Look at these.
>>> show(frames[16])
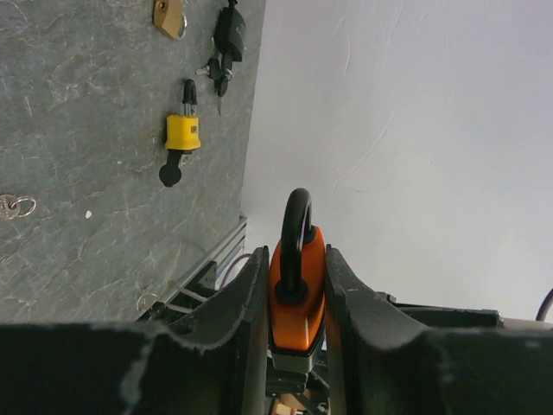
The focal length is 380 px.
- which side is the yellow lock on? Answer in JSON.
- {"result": "left"}
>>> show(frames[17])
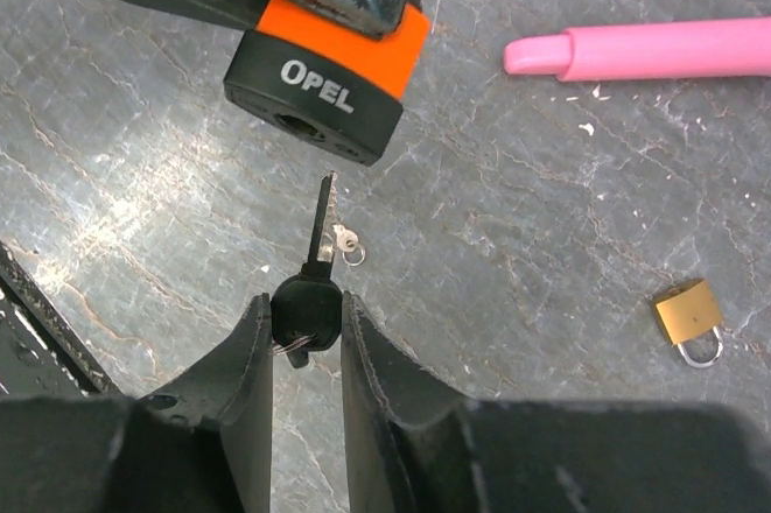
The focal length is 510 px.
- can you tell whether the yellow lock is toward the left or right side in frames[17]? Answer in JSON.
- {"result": "right"}
